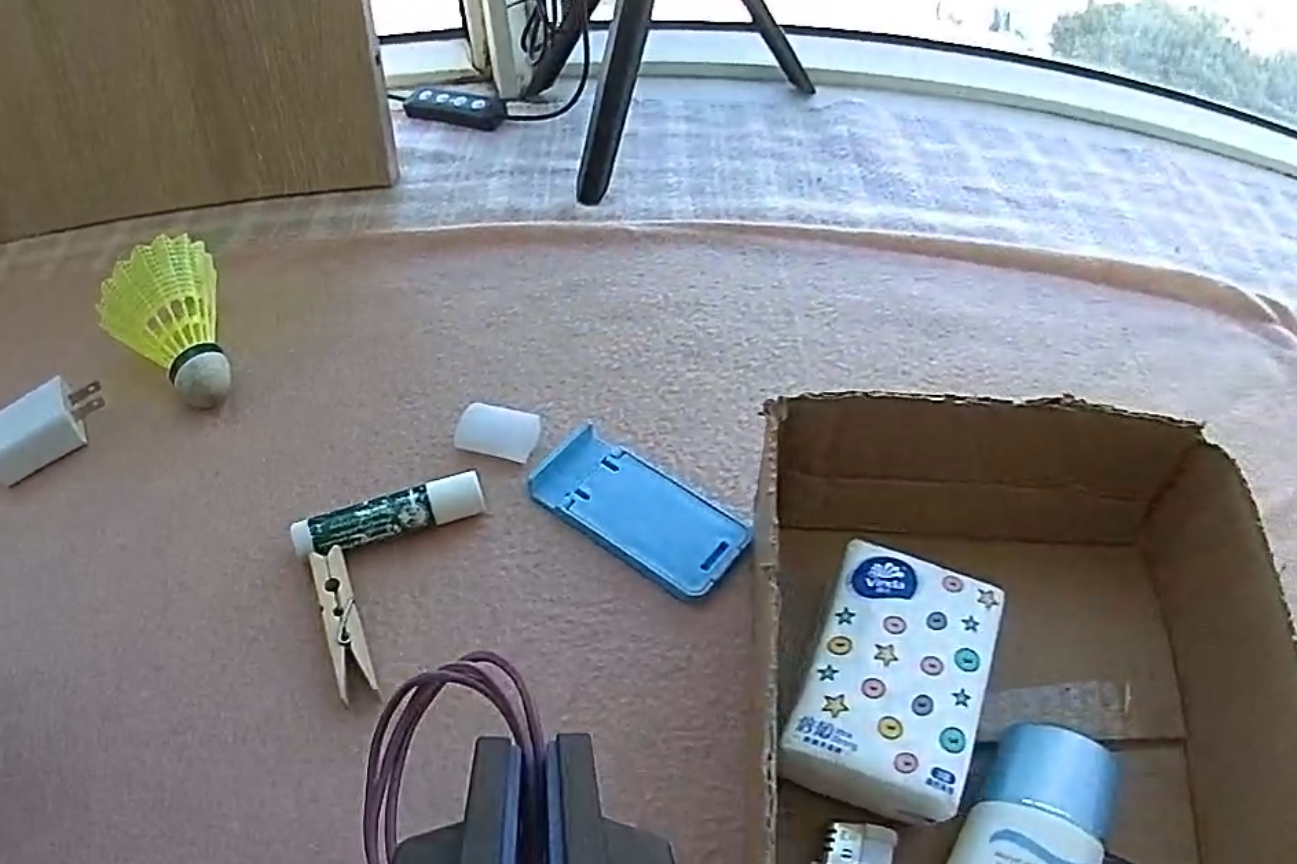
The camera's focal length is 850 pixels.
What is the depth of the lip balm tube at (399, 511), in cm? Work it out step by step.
Actual span ≈ 7.1 cm
Edges: (292, 540), (482, 490)
Span in the image = √((482 - 292)² + (540 - 490)²) = 196 px
Depth = focal length · actual span / span in the image = 850 · 7.1 / 196 = 30.8 cm
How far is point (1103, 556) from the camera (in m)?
0.263
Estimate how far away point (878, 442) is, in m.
0.252
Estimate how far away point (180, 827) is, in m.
0.254
